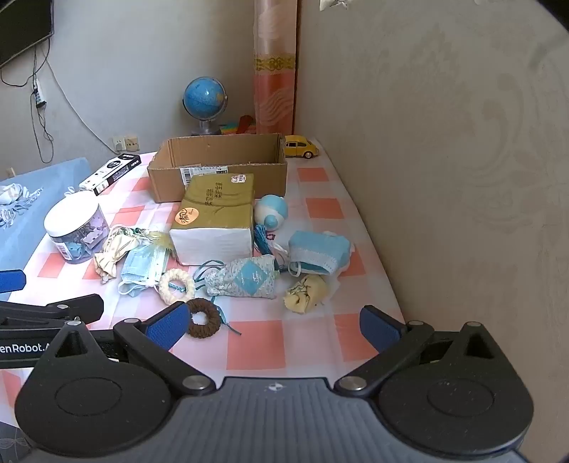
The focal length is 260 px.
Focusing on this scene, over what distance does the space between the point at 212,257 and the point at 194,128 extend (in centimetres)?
112.9

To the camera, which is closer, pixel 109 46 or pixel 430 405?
pixel 430 405

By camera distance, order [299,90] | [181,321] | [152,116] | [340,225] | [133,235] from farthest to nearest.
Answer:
[152,116]
[299,90]
[340,225]
[133,235]
[181,321]

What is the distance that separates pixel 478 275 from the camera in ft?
0.56

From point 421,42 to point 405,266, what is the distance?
264 mm

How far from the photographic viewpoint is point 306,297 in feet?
0.87

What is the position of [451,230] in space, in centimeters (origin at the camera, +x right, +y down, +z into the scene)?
(16.3, -1.2, 20.5)

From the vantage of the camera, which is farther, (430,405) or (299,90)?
(299,90)

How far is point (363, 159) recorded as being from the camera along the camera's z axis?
39.3 centimetres

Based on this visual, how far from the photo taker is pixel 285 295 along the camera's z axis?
0.29 metres

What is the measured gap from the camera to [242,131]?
115.4cm

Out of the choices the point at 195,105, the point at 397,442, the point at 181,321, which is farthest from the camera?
the point at 195,105

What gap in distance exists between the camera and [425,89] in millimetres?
211

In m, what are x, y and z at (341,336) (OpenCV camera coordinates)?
(0.067, 0.094, 0.253)

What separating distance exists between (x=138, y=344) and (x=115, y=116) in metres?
1.58

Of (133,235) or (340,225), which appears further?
(340,225)

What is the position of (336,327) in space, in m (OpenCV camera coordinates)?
(0.063, 0.086, 0.262)

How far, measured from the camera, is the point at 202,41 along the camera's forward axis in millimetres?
993

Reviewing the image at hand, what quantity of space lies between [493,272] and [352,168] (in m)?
0.33

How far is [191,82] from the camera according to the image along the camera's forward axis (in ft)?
3.38

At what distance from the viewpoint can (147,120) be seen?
48.30 inches

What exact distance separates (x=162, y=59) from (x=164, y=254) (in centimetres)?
126.6

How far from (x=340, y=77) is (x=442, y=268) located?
0.42 m
